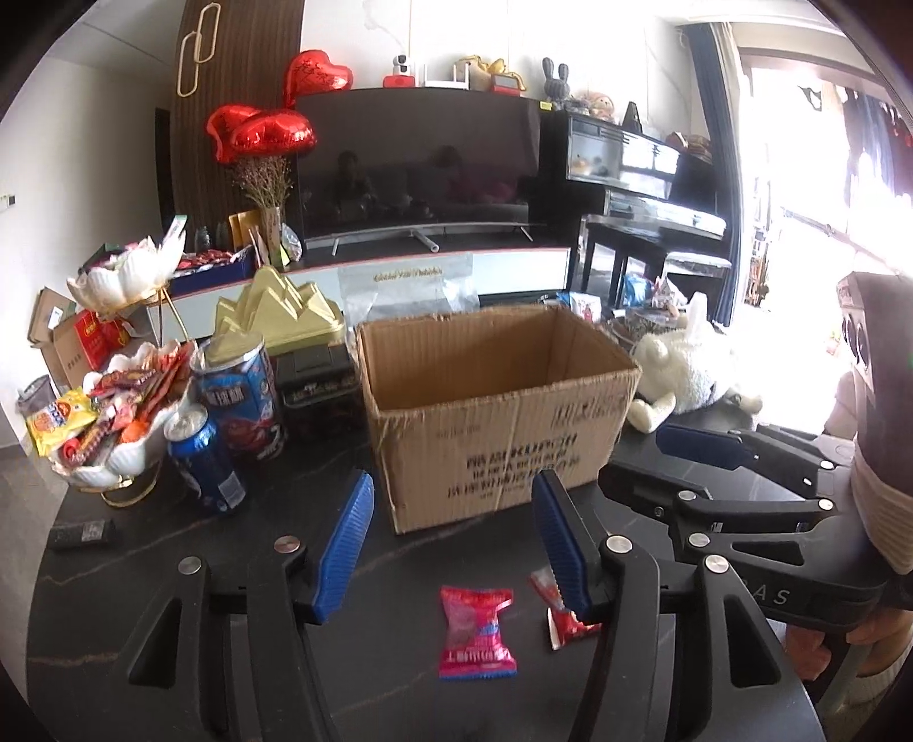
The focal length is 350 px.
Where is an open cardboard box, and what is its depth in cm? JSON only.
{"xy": [497, 411], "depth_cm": 24.8}
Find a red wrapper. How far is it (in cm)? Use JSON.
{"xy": [562, 620], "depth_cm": 22.5}
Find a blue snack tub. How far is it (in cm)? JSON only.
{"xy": [243, 394], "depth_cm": 32.6}
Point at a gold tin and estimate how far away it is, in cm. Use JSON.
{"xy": [280, 314], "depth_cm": 42.7}
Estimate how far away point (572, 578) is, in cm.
7.4
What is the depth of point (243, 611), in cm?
6.1
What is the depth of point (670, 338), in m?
0.480
